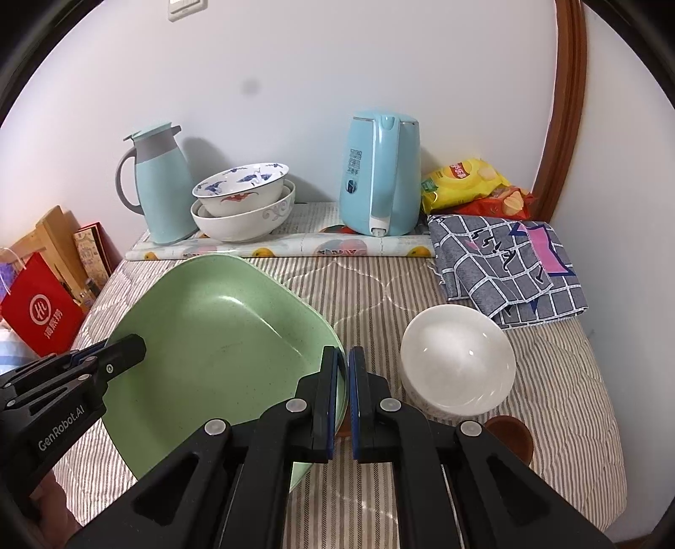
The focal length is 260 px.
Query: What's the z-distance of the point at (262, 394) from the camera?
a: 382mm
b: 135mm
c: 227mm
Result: b: 135mm
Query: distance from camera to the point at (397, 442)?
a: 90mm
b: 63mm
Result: b: 63mm
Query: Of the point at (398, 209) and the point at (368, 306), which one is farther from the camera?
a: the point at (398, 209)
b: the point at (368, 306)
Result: a: the point at (398, 209)
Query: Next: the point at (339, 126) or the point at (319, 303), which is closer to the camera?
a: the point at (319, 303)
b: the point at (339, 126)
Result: a: the point at (319, 303)
